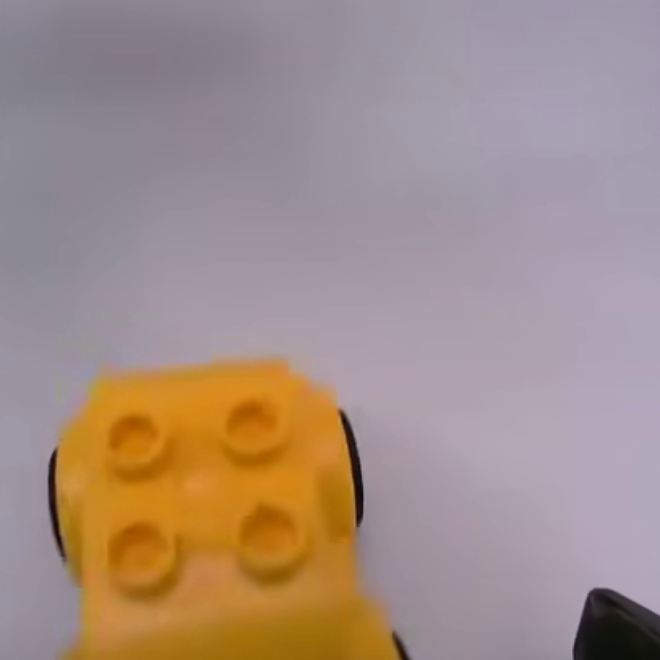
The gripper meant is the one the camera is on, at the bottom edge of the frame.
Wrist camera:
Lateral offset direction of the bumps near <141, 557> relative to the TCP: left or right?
That's left.
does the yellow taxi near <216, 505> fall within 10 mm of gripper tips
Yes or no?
no
